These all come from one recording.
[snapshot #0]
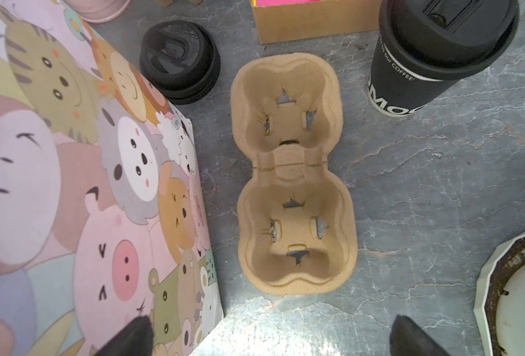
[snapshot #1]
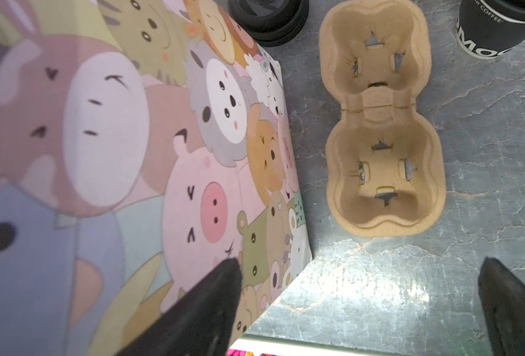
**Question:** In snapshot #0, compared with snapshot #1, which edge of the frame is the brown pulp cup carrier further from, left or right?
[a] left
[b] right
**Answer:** b

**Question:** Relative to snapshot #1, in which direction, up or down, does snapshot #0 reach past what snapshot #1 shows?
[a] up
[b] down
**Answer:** a

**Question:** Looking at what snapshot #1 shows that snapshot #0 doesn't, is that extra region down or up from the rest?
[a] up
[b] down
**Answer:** b

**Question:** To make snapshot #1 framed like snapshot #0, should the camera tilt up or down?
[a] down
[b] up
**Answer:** b

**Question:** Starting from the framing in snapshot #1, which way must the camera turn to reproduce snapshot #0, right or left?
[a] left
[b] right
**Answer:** b

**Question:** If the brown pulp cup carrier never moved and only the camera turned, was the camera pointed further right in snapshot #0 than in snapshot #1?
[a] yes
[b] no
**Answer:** a

